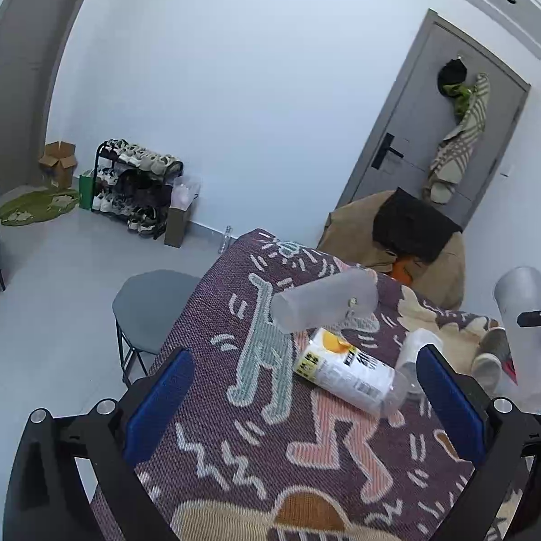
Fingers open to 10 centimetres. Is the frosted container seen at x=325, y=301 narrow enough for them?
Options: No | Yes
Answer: Yes
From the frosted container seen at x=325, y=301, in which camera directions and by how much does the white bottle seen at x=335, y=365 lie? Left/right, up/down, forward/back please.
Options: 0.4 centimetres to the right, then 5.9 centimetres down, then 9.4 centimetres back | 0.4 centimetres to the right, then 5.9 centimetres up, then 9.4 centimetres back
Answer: 0.4 centimetres to the right, then 5.9 centimetres down, then 9.4 centimetres back
